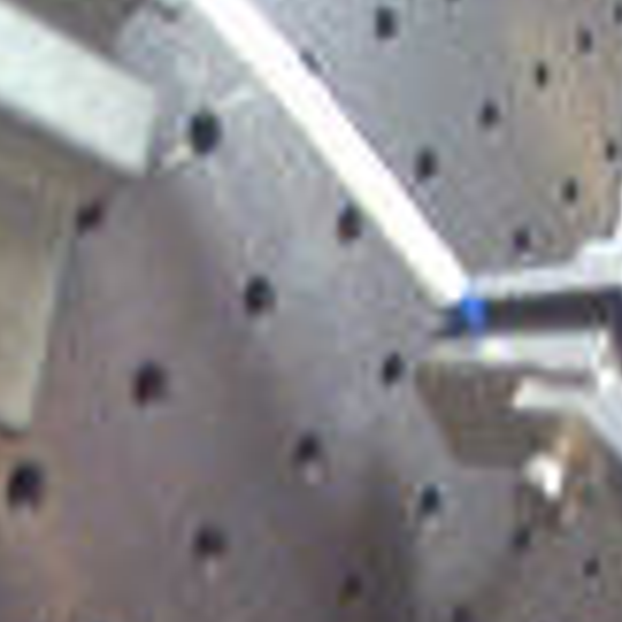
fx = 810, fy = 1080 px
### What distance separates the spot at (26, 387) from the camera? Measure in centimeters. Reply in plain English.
Relative to the camera, the spot at (26, 387) sits at a depth of 11.5 centimetres.

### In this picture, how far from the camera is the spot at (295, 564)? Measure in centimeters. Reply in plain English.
The camera is separated from the spot at (295, 564) by 15.0 centimetres.

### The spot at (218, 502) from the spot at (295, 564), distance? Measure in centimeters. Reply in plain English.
Between the spot at (218, 502) and the spot at (295, 564), the distance is 2.0 centimetres.

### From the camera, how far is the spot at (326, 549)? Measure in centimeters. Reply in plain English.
The distance between the lens and the spot at (326, 549) is 15.4 centimetres.

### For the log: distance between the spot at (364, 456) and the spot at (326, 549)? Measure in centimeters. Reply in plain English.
The spot at (326, 549) lies at a distance from the spot at (364, 456) of about 1.6 centimetres.

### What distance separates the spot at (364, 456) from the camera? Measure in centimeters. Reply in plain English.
Measured from the camera, the spot at (364, 456) is 16.1 centimetres away.

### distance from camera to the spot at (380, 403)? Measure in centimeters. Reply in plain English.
The distance between the lens and the spot at (380, 403) is 16.3 centimetres.

